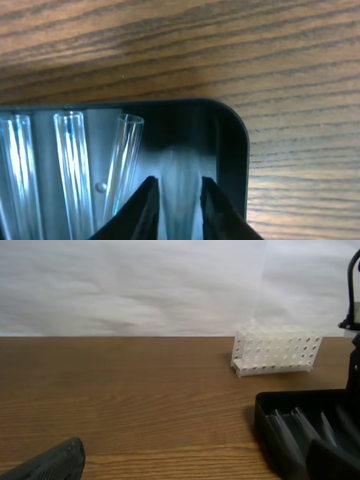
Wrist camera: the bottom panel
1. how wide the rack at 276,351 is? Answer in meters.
around 0.099 m
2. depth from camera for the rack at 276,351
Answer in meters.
around 0.476 m
